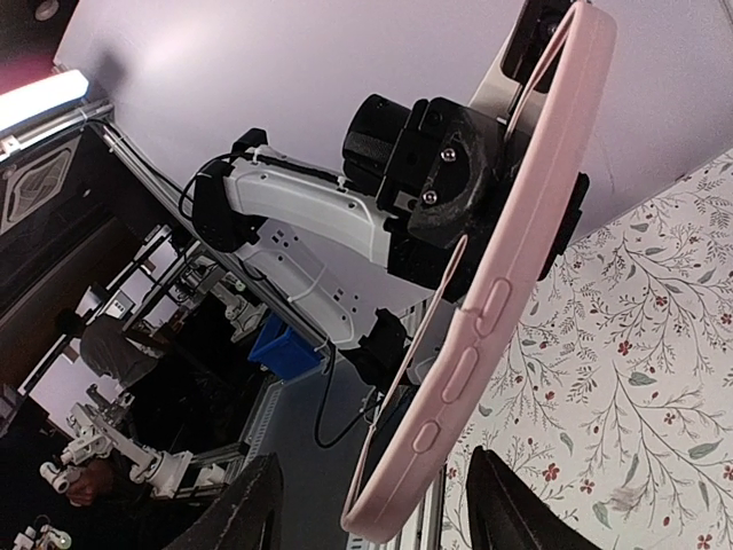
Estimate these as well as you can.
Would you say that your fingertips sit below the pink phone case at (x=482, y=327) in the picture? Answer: yes
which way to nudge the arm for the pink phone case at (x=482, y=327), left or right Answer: right
